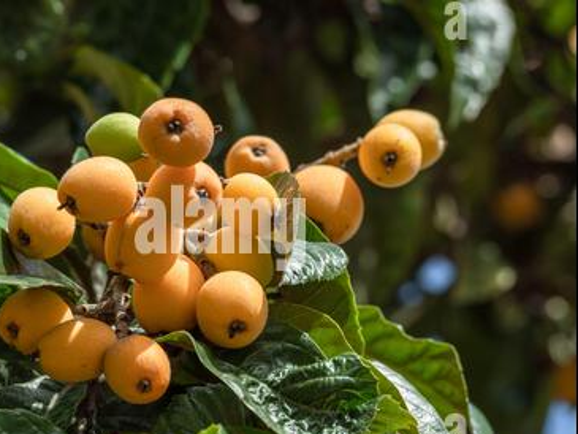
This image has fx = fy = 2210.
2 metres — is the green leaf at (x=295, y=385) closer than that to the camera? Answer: Yes
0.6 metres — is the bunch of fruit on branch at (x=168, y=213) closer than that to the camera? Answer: No
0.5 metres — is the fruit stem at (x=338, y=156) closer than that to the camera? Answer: No
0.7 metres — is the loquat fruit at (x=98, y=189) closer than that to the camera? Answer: No
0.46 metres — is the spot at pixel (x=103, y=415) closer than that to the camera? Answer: No
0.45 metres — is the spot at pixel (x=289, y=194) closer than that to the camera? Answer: No
